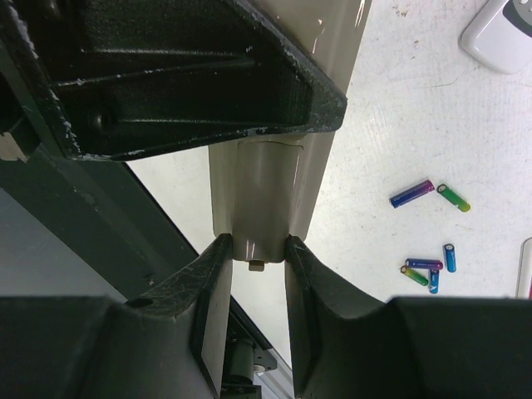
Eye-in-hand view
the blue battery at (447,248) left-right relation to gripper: right
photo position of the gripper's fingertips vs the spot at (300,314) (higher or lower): higher
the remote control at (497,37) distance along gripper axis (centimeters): 15.4
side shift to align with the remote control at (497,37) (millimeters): 169 right
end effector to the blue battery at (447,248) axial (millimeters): 117
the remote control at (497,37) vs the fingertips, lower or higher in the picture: higher
